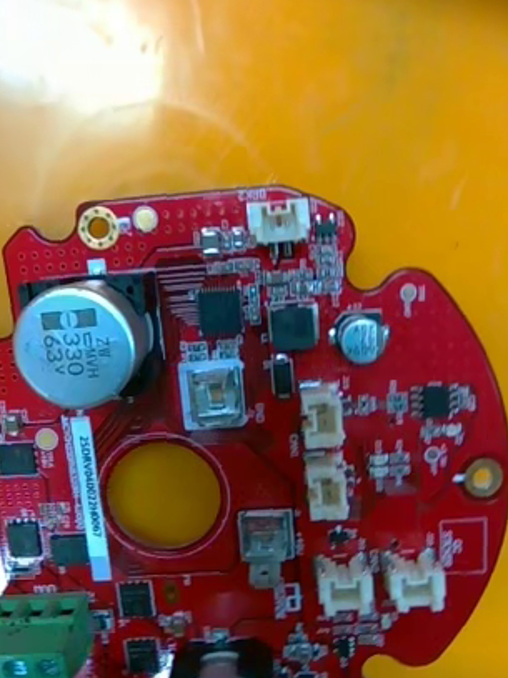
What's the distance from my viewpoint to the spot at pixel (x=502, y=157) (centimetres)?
Approximately 11.1 cm

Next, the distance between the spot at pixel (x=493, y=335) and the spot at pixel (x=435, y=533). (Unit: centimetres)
Approximately 3.5 cm

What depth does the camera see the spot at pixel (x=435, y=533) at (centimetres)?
Approximately 10.5 cm

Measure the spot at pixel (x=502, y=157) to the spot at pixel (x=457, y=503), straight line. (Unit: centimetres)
Approximately 5.7 cm

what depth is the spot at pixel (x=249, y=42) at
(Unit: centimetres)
Approximately 10.3 cm

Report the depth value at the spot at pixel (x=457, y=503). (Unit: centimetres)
Approximately 10.5 cm

